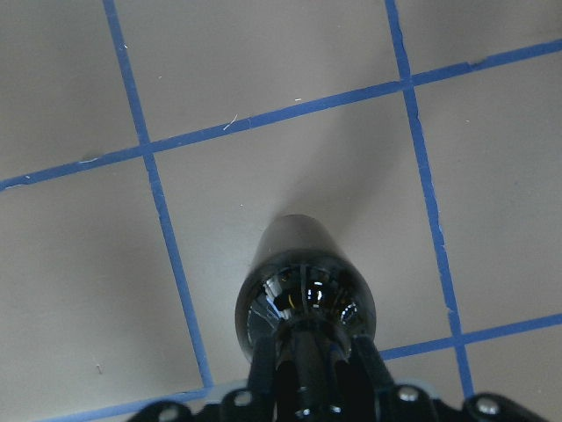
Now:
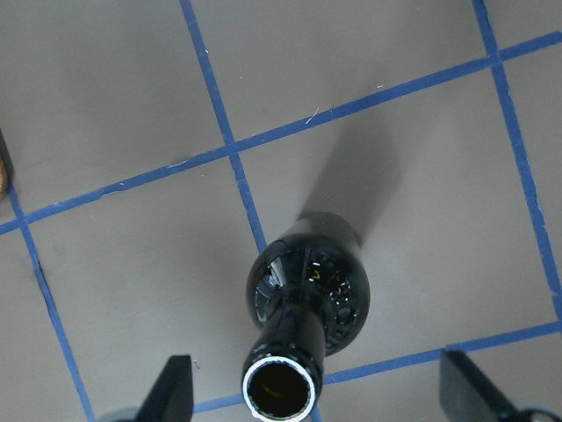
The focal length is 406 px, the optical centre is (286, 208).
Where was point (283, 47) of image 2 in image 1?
[204, 50]
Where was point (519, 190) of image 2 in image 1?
[423, 210]
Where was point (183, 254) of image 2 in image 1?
[89, 255]
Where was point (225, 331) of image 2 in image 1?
[130, 336]
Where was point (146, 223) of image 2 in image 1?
[51, 220]
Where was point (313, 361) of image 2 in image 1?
moved
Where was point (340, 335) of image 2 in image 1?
moved
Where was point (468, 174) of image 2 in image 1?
[377, 192]
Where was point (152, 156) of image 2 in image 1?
[62, 151]
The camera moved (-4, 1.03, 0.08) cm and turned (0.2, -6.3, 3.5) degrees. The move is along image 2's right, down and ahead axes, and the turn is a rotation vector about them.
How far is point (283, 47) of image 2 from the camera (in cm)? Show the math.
In image 1: (204, 50)
Lens distortion: small
With the camera's turn undone = (204, 50) rotated by (-0.2, 6.3, -3.5) degrees = (240, 58)
Shift in x = 240 - 283 = -43 px
Pixels from centre = 240 - 286 = -46 px
Depth = (focal length × move right - pixels from centre × move ahead) / shift = (406 × (-4) - (-46) × 0.08) / (-43) = (-1624 - (-3.68)) / (-43) = -1620.32 / (-43) = 37.7 cm
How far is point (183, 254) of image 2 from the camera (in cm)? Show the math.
In image 1: (89, 255)
Lens distortion: small
With the camera's turn undone = (89, 255) rotated by (-0.2, 6.3, -3.5) degrees = (145, 264)
Shift in x = 145 - 183 = -38 px
Pixels from centre = 145 - 286 = -141 px
Depth = (focal length × move right - pixels from centre × move ahead) / shift = (406 × (-4) - (-141) × 0.08) / (-38) = (-1624 - (-11.28)) / (-38) = -1612.72 / (-38) = 42.4 cm
